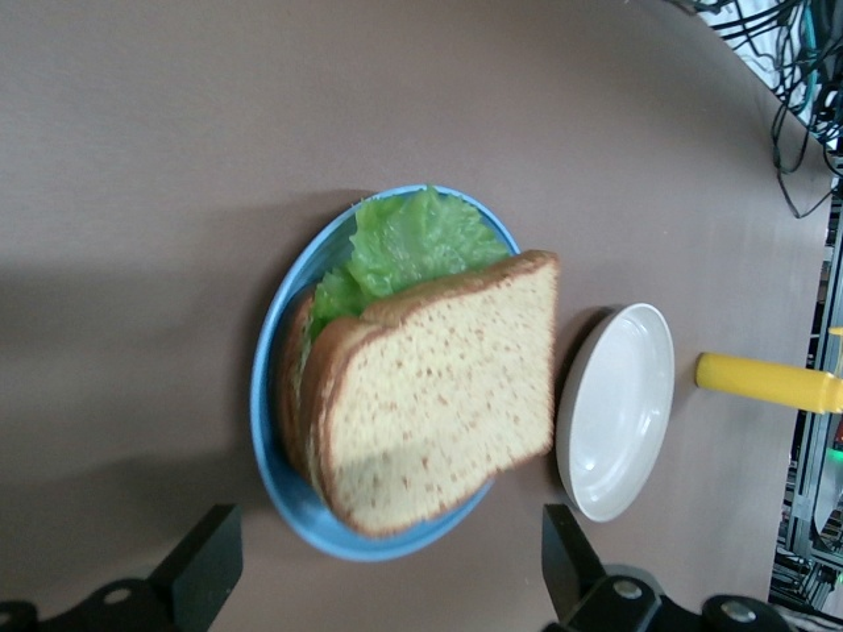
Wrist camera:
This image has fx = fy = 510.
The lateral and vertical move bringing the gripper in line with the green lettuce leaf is 0.9 cm to the right and 9.6 cm up.
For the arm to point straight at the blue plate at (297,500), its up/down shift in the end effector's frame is 3.2 cm down.
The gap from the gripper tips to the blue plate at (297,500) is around 10.2 cm.
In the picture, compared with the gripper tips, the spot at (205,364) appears higher.
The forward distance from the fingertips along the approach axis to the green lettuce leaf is 9.2 cm.
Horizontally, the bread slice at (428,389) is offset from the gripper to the right.
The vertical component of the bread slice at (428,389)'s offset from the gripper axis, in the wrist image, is 2.5 cm up.
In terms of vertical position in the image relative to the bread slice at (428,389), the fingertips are further down.
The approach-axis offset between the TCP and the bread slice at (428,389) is 7.4 cm.
